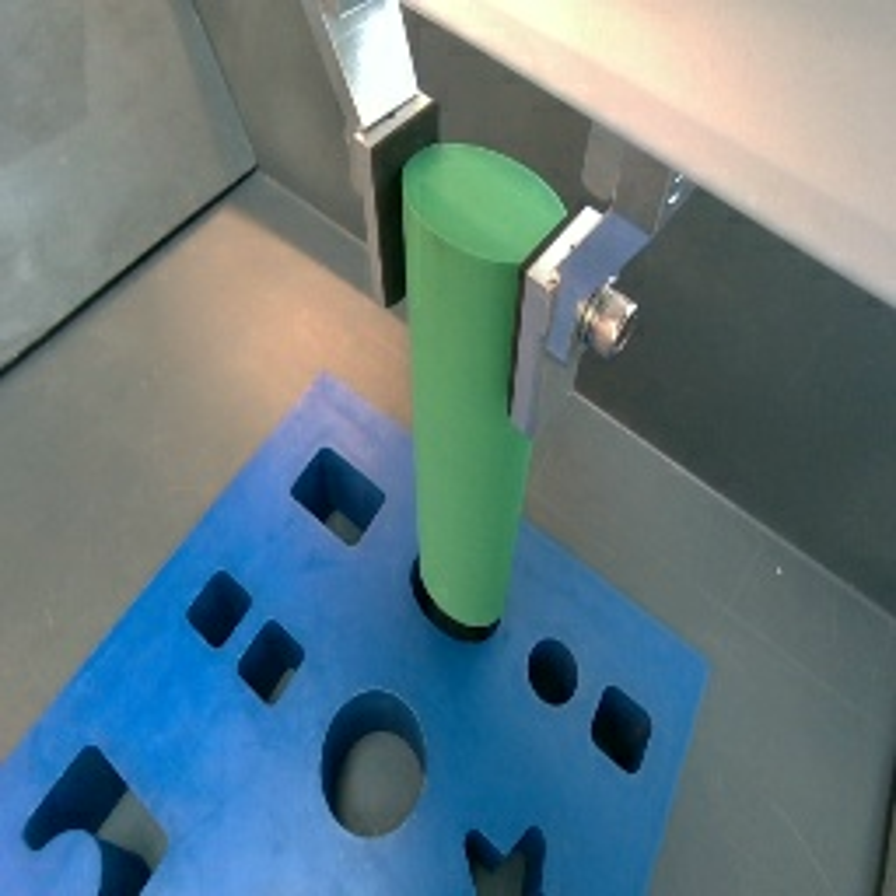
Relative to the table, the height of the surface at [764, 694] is 0.0 cm.
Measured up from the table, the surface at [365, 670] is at 5.0 cm.
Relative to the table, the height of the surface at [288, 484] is 5.0 cm.
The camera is 28.6 cm above the table.
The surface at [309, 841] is 5.0 cm above the table.
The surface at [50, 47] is 8.9 cm above the table.
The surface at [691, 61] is 25.3 cm above the table.
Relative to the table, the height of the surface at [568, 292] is 21.0 cm.
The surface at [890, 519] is 4.3 cm above the table.
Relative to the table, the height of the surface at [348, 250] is 0.0 cm.
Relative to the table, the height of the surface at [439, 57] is 12.4 cm.
